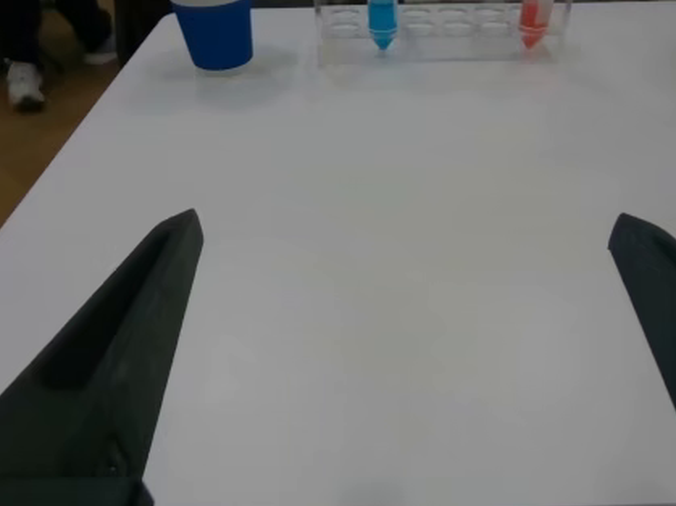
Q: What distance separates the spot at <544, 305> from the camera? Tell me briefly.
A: Roughly 28.3 cm.
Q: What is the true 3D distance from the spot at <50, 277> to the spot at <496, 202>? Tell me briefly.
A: Looks like 28.4 cm.
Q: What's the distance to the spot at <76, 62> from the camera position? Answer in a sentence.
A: I'd say 229.2 cm.
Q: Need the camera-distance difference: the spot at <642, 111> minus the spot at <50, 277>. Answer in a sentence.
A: It's 10.8 cm deeper.
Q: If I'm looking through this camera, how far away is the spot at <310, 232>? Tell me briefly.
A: Maybe 33.6 cm.
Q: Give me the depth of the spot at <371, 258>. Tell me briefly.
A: 31.7 cm from the camera.
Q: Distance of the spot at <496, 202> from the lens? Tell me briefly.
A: 34.8 cm, roughly.
